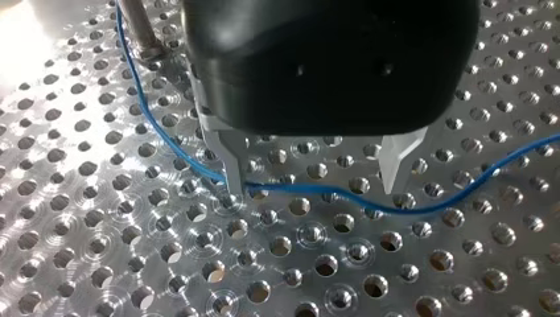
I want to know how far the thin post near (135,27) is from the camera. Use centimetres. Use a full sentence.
From the viewpoint of this photo, the thin post near (135,27) is 21.4 cm away.
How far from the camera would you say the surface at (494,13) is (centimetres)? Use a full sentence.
Measured from the camera, the surface at (494,13) is 23.5 cm away.
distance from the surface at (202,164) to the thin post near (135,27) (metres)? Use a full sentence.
The Euclidean distance from the surface at (202,164) to the thin post near (135,27) measures 0.087 m.
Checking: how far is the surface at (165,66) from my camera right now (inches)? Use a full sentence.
The distance between the lens and the surface at (165,66) is 9.0 in.
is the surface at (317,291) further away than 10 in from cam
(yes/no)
no
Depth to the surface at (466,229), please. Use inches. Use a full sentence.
The distance between the lens and the surface at (466,229) is 6.5 in.
